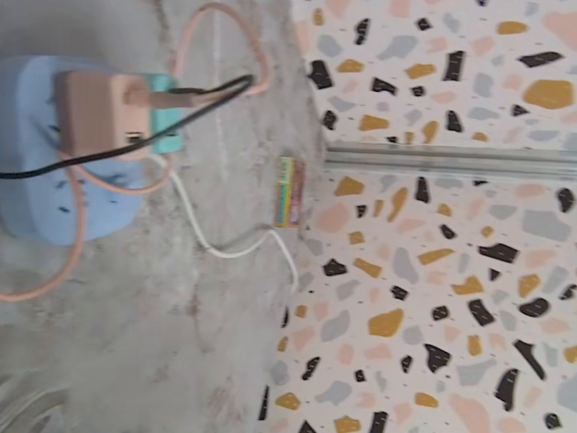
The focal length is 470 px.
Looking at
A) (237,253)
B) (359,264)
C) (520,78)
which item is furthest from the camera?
(359,264)

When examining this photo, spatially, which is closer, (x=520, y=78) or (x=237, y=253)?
(x=237, y=253)

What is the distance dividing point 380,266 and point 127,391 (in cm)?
52.4

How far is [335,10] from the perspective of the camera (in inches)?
26.59

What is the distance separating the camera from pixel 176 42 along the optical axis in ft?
1.358

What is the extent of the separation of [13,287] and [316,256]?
607 mm

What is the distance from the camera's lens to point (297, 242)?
77.0 centimetres

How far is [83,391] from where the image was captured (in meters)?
0.331

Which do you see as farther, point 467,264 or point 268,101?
point 467,264

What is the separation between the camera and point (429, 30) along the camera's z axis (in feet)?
2.196

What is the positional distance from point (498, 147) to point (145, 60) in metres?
0.635

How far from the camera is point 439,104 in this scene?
773 millimetres

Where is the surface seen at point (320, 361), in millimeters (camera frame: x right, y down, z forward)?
(53, 226, 762)

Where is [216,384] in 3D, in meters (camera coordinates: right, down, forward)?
(-0.085, 0.186, 0.534)

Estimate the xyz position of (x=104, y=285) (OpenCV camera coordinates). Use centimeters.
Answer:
(-13.8, 5.0, 34.8)

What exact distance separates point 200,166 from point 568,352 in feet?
1.962

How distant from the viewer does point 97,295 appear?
13.41 inches

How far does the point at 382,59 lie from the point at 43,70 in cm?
55.3

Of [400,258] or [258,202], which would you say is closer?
[258,202]

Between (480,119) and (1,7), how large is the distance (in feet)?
2.245

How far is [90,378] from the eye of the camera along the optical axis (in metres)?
0.338

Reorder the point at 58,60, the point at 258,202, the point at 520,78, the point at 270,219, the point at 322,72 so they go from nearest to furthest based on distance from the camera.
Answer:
the point at 58,60 < the point at 258,202 < the point at 270,219 < the point at 520,78 < the point at 322,72

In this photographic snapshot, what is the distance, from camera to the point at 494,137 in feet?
2.638
